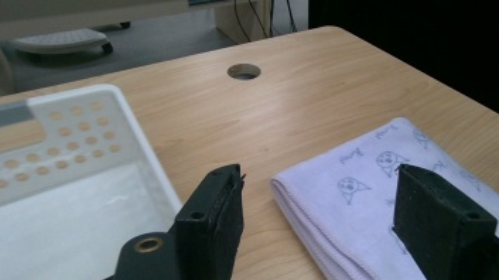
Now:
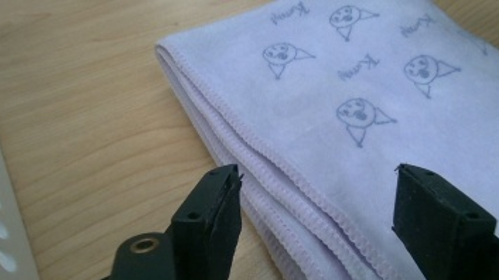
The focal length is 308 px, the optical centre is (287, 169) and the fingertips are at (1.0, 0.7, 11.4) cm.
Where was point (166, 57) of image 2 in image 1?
[279, 187]
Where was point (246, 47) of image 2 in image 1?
[327, 180]
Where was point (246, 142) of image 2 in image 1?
[338, 248]
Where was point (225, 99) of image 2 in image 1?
[321, 219]
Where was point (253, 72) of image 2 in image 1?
[334, 199]
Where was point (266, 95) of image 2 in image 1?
[344, 216]
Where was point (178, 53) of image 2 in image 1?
[289, 185]
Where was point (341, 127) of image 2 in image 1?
[393, 240]
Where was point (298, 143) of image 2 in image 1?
[370, 251]
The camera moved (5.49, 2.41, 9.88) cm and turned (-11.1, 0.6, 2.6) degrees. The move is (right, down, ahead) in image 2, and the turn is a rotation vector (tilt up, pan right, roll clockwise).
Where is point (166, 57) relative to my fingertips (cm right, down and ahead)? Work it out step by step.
Match in image 1: (279, 187)
Lens distortion: small
Without the rotation = (279, 187) rotated by (11.1, -0.6, -2.6) degrees = (275, 127)
Disparity in x = 275 - 166 = 109 px
Pixels from centre = 275 - 287 = -12 px
Depth = (focal length · move right - pixels from centre · move ahead) / disparity = (308 · 5.49 - (-12) · 9.88) / 109 = (1690.92 - (-118.56)) / 109 = 1809.48 / 109 = 16.6 cm
Right of the camera = (x - centre x) · depth / focal length = (166 - 287) · 16.6 / 308 = -6.5 cm
Down from the camera = (y - centre y) · depth / focal length = (57 - 169) · 16.6 / 308 = -6.0 cm
From the fingertips = (right, down, depth) - fingertips = (-6.5, -6.0, 16.6) - (1.0, 0.7, 11.4) = (-7.5, -6.7, 5.2) cm
Between the fingers? no
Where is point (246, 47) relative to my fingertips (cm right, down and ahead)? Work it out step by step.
Match in image 1: (327, 180)
Lens distortion: small
Without the rotation = (327, 180) rotated by (11.1, -0.6, -2.6) degrees = (323, 118)
Disparity in x = 323 - 246 = 77 px
Pixels from centre = 323 - 287 = 36 px
Depth = (focal length · move right - pixels from centre · move ahead) / disparity = (308 · 5.49 - 36 · 9.88) / 77 = (1690.92 - 355.68) / 77 = 1335.24 / 77 = 17.3 cm
Right of the camera = (x - centre x) · depth / focal length = (246 - 287) · 17.3 / 308 = -2.3 cm
Down from the camera = (y - centre y) · depth / focal length = (47 - 169) · 17.3 / 308 = -6.9 cm
From the fingertips = (right, down, depth) - fingertips = (-2.3, -6.9, 17.3) - (1.0, 0.7, 11.4) = (-3.3, -7.6, 5.9) cm
Between the fingers? no
